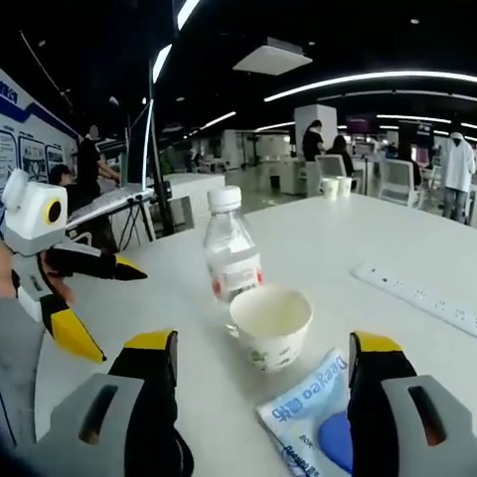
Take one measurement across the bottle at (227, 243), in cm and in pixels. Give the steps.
Actual size ~ 4.7 cm
Opposite edges: (205, 249), (250, 238)
Size in the image = sqrt((250 - 205)**2 + (249 - 238)**2) = 46 px
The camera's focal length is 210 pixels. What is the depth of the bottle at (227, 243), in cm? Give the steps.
Distance = focal length * actual size / size in the image = 210 * 4.7 / 46 = 21.5 cm
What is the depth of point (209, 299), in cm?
31.7
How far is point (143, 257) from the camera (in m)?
0.47
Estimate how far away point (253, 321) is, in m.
0.19
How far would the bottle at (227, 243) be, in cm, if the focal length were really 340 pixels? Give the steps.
Distance = focal length * actual size / size in the image = 340 * 4.7 / 46 = 34.7 cm
